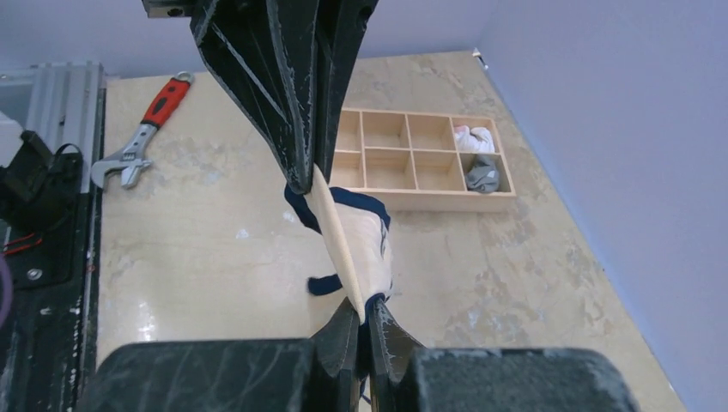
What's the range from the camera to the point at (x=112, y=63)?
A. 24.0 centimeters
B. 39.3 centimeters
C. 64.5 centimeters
C.
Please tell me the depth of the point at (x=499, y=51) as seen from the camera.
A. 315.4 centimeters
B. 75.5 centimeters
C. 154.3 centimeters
B.
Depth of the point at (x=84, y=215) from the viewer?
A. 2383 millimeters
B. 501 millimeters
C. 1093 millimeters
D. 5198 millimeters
B.
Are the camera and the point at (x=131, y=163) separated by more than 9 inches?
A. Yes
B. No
A.
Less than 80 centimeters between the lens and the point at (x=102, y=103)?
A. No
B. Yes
B.
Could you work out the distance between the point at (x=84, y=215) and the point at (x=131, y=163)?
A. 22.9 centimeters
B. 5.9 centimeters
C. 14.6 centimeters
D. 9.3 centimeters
D.
